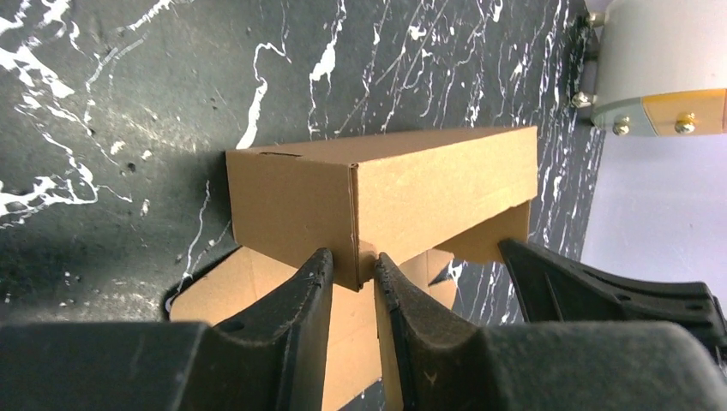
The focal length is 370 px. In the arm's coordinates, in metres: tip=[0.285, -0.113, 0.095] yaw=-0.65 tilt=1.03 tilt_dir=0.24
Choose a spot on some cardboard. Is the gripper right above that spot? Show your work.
Cardboard: at (402, 194)
Spot straight below the gripper: (246, 225)
Error right in the image ~ 0.016 m
Error up in the image ~ 0.024 m
Image right, in the arm's axes = (cos(yaw), sin(yaw)) = (cos(-0.65), sin(-0.65)) = (0.796, -0.605)
Image up, in the arm's axes = (-sin(yaw), cos(yaw)) = (0.605, 0.796)
Move = error right * image right + error up * image up = 0.016 * (0.796, -0.605) + 0.024 * (0.605, 0.796) = (0.027, 0.009) m
Goal = tip + move = (0.285, -0.113) + (0.027, 0.009) = (0.312, -0.104) m
Distance to move = sqrt(0.027**2 + 0.009**2) = 0.028 m
Lined up (within 0.02 m)? 0.028 >= 0.02, so no
